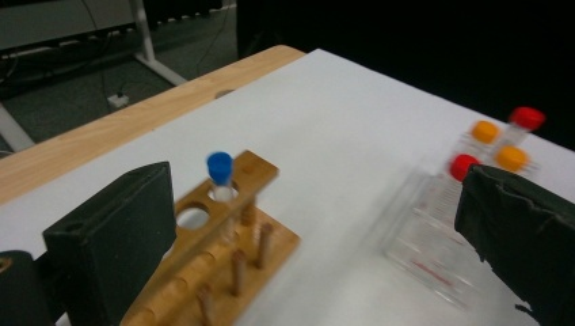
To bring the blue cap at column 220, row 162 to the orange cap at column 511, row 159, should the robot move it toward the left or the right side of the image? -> Right
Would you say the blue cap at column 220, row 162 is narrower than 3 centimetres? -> Yes
